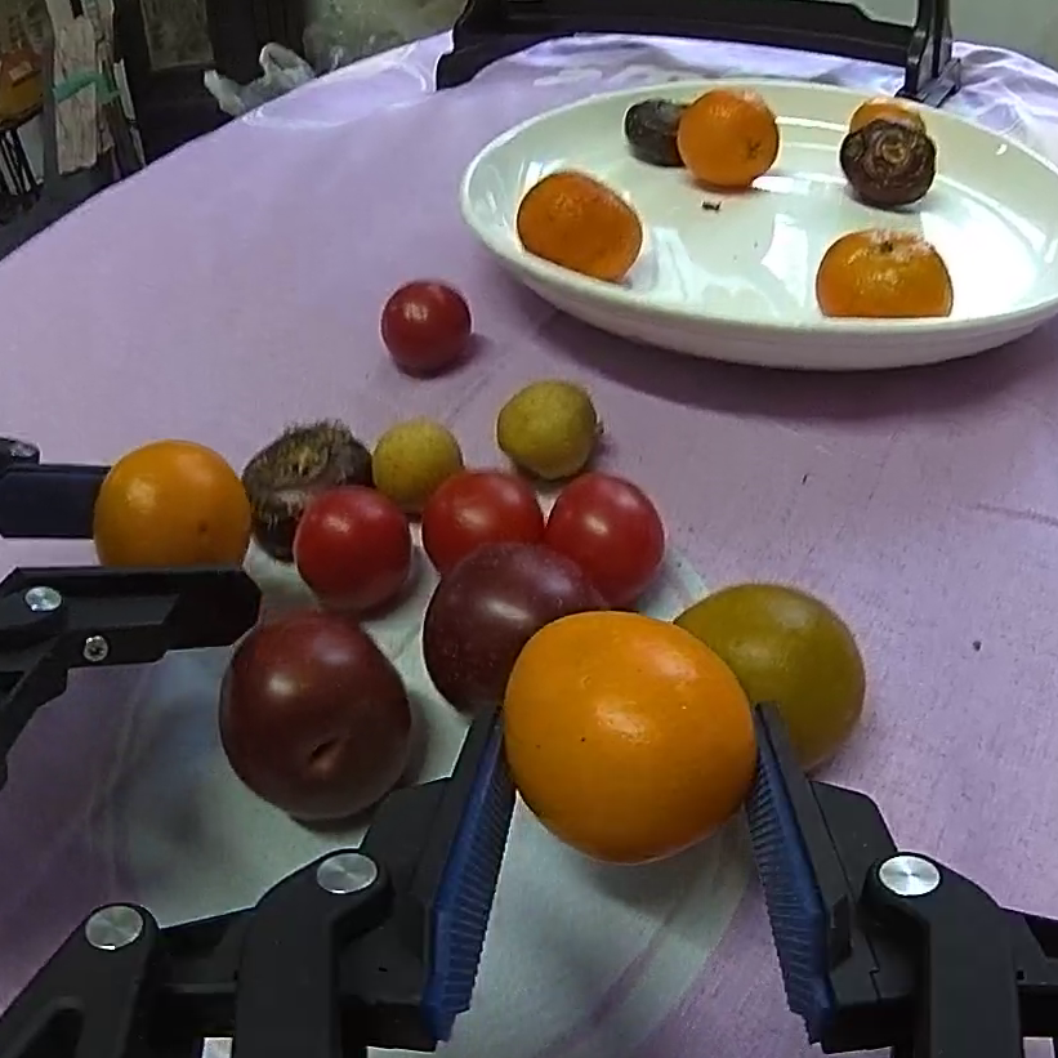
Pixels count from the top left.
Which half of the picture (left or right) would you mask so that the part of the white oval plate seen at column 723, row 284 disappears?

Right

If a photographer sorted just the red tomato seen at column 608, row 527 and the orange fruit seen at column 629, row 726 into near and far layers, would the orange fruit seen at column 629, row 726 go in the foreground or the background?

The foreground

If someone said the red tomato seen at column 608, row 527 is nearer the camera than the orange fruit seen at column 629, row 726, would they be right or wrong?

Wrong

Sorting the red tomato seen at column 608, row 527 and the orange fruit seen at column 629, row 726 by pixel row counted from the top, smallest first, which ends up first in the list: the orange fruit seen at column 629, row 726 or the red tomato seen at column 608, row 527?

The red tomato

